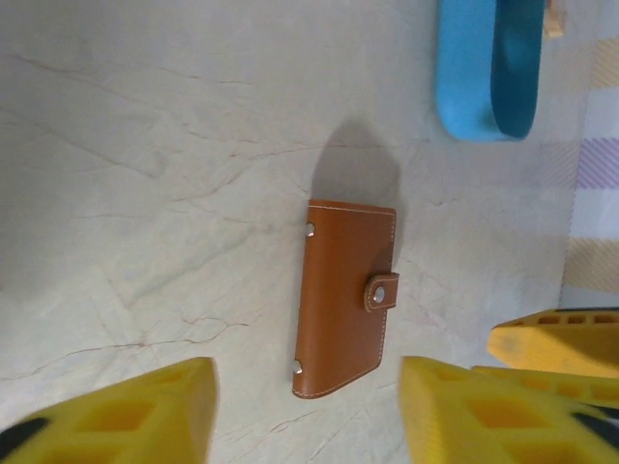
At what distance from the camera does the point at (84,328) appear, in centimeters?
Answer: 13.7cm
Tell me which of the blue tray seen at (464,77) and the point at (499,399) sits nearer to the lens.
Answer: The point at (499,399)
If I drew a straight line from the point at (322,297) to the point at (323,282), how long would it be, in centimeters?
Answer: 0.8cm
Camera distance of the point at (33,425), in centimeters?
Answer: 6.1cm
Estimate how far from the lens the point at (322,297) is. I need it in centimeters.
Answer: 19.8cm
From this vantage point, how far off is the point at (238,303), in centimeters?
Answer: 18.3cm
